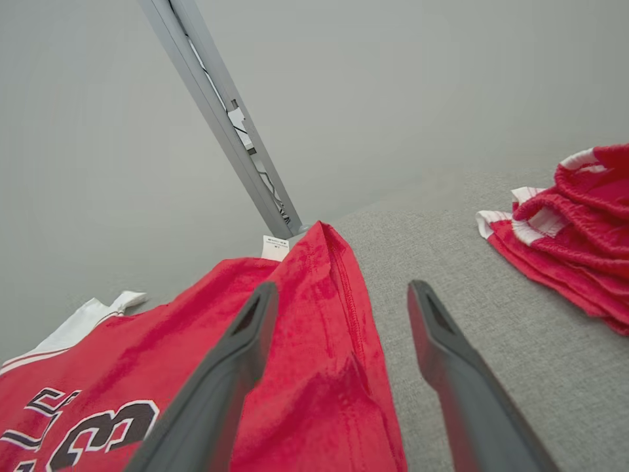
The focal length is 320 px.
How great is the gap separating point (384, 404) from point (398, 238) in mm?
149

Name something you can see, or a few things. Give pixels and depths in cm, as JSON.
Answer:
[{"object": "metal post", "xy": [227, 124], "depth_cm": 55.9}, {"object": "hem", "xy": [338, 315], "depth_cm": 21.4}]

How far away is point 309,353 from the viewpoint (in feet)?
0.657

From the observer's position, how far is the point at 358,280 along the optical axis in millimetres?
243

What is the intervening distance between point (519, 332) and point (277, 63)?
1.679ft

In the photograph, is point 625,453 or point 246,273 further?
point 246,273

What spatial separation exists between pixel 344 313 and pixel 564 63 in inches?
24.87

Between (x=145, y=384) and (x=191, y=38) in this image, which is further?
(x=191, y=38)

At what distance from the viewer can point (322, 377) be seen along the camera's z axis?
0.502 ft

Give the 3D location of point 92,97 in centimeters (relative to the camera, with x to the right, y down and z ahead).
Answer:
(-35.2, -22.0, 52.3)

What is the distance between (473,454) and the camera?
0.192 ft

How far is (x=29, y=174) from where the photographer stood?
575 millimetres

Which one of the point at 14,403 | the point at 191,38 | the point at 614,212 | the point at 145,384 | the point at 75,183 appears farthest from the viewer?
the point at 75,183

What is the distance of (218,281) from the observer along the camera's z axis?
0.937 feet

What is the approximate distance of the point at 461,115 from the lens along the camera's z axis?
564mm

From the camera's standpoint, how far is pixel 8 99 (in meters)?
0.513

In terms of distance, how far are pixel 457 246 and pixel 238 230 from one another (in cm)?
49.6

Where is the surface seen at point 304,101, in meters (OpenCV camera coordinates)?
(-0.015, -0.228, 0.546)
